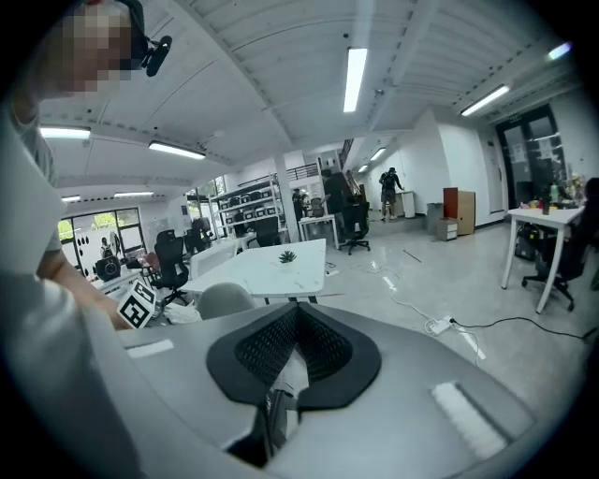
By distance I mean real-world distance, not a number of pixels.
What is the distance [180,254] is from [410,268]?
3.282 metres

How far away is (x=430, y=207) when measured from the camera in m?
2.478

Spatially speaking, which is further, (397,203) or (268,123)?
(397,203)

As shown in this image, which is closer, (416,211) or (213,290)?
(213,290)

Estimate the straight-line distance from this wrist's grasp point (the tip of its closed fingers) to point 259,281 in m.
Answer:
0.494

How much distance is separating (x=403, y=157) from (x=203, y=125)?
5.039 meters

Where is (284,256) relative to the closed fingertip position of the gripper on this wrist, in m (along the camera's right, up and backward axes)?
(-0.066, -0.048, -0.481)

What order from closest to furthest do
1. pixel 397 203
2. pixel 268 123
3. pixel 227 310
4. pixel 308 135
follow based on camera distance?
pixel 227 310 < pixel 268 123 < pixel 308 135 < pixel 397 203

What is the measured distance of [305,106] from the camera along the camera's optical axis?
2.048m

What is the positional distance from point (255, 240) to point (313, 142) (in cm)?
276.1

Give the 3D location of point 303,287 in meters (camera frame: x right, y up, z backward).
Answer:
(0.008, -0.179, -0.444)

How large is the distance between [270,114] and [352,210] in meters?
2.131

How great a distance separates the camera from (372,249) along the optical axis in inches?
102.83

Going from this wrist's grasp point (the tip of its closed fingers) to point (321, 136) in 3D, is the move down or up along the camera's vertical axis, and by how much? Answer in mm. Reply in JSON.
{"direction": "up", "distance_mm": 2467}

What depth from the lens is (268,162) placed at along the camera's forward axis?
6.307 m

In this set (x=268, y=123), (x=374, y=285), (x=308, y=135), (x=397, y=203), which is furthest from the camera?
(x=397, y=203)

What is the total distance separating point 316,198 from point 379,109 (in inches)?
92.95

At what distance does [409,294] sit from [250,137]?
3.908 meters

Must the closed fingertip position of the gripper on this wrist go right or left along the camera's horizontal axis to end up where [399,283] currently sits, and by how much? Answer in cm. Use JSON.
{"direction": "right", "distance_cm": 113.9}

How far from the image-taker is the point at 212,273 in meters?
0.732

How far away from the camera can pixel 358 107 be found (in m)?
2.150

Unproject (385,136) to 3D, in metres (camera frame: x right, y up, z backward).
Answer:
(2.445, 2.830, -3.303)

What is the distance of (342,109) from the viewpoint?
2.244 meters

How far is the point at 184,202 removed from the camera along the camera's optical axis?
515.4 centimetres

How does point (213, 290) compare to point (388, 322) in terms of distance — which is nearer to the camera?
point (213, 290)

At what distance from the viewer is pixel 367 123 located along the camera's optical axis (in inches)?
108.34

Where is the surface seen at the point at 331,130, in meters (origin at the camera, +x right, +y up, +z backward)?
(0.750, 2.530, -3.013)
